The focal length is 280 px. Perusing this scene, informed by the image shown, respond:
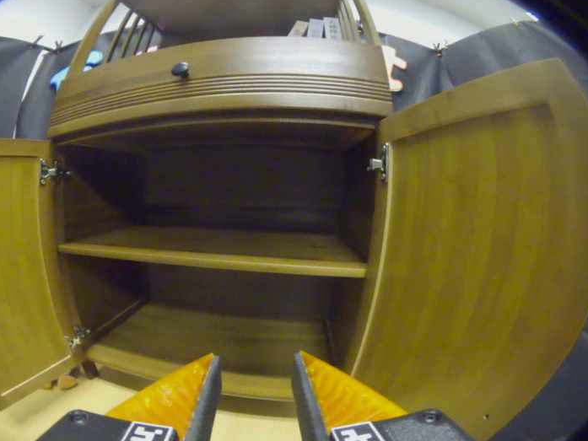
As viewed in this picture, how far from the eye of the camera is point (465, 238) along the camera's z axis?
0.18 m

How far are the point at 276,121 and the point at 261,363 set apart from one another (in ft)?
1.68

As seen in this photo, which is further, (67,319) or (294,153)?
(294,153)

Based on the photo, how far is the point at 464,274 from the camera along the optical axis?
6.90 inches

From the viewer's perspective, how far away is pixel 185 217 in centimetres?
63.1

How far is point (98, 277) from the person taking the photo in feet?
1.50

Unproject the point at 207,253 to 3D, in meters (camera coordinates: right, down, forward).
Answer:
(-0.130, 0.055, 0.389)

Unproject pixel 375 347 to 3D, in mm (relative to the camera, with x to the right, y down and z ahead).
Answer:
(112, 180, 302)

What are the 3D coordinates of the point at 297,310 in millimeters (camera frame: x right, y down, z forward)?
(14, 273, 690)

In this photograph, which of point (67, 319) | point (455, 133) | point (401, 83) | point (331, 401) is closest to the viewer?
point (331, 401)

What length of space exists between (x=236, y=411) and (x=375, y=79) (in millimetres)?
747

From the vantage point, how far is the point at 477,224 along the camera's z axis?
0.545 ft

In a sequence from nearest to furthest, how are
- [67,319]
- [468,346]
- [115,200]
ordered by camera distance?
[468,346]
[67,319]
[115,200]

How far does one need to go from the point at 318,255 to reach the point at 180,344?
0.39 metres

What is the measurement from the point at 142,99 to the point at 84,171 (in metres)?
0.23

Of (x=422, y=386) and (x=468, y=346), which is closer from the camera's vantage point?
(x=468, y=346)

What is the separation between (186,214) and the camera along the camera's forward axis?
63.0 cm

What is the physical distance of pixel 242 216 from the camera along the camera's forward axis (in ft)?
2.08

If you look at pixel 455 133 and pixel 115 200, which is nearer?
pixel 455 133

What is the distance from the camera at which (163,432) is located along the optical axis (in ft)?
0.17

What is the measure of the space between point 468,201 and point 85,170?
0.60 metres

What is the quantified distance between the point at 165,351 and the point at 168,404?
1.659 feet

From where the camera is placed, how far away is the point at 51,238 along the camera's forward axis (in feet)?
1.07
